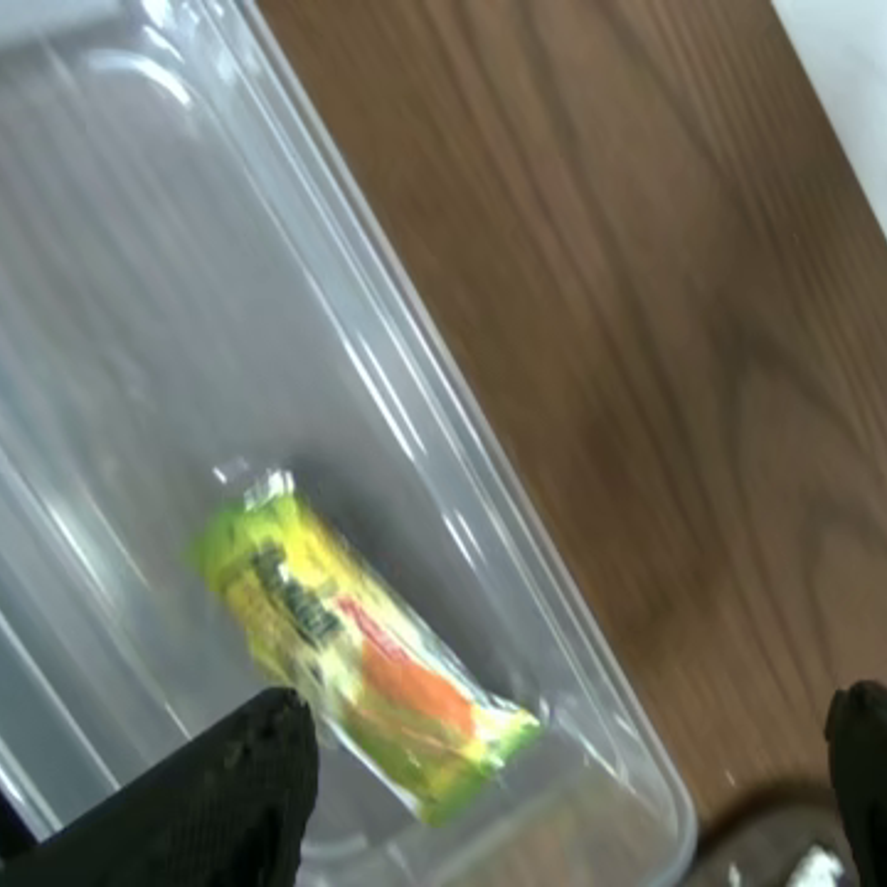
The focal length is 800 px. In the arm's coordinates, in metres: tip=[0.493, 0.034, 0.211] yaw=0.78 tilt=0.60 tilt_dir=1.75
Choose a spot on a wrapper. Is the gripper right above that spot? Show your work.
Wrapper: pixel (343, 644)
Where the gripper would land: (354, 554)
Offset right in the image ≈ -0.005 m
Offset up in the image ≈ -0.029 m
Image right, in the arm's axes = (cos(yaw), sin(yaw)) = (cos(0.78), sin(0.78)) = (0.711, 0.703)
Image up, in the arm's axes = (-sin(yaw), cos(yaw)) = (-0.703, 0.711)
Move = offset right · image right + offset up · image up = -0.005 · (0.711, 0.703) + (-0.029) · (-0.703, 0.711) = (0.017, -0.024) m
Target = tip + move = (0.493, 0.034) + (0.017, -0.024) = (0.510, 0.010) m
Length of the move = √(0.017² + (-0.024)²) = 0.029 m
Lined up (within 0.02 m)? 0.029 ≥ 0.02, so no
